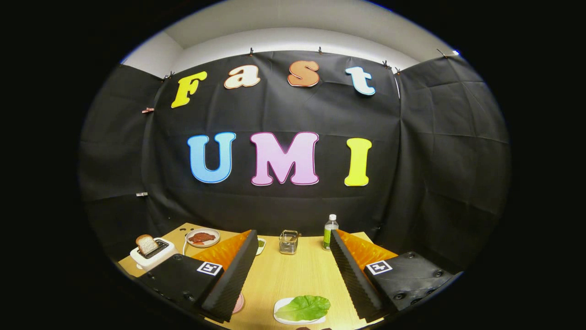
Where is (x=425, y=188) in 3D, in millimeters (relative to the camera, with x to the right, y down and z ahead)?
(770, 117, 648)

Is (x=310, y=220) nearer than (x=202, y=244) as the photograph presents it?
No

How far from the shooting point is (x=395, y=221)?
0.81 m

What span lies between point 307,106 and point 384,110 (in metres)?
0.53

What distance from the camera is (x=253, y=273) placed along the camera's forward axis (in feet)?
1.41

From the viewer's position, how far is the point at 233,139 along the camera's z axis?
2.504 ft

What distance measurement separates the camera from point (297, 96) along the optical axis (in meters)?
0.77

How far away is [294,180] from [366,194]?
1.482 feet

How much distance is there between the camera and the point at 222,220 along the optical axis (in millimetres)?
801

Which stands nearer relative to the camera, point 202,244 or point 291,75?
point 202,244

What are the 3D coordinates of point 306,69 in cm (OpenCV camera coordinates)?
(5.8, -75.0, 75.9)

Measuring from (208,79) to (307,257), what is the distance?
1353 mm

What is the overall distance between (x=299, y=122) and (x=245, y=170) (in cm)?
42.4

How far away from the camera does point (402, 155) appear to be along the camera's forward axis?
0.81 metres

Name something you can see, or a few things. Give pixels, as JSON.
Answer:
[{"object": "white tray", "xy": [279, 305]}]

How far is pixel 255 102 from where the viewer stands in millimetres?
754

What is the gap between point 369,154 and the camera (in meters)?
0.82
